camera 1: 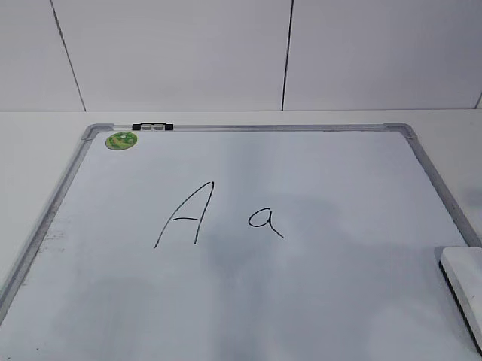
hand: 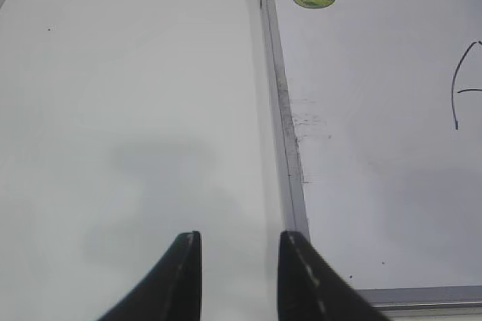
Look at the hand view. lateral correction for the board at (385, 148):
Right 0.137 m
